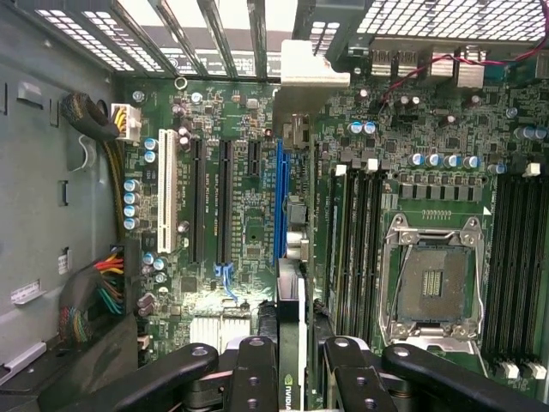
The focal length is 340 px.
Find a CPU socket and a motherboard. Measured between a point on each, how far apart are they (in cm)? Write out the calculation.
CPU socket: pixel (431, 306), depth ≈ 25.3 cm
Motherboard: pixel (431, 195), depth ≈ 24.3 cm
Offset across the image ≈ 8.4 cm
Depth offset = 25.3 − 24.3 = 1.0 cm
Straight-line distance = √(offset across the image² + depth offset²) = √(8.4² + 1.0²) = 8.5 cm
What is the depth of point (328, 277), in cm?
25.1
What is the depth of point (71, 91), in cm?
19.0
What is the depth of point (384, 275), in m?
0.252
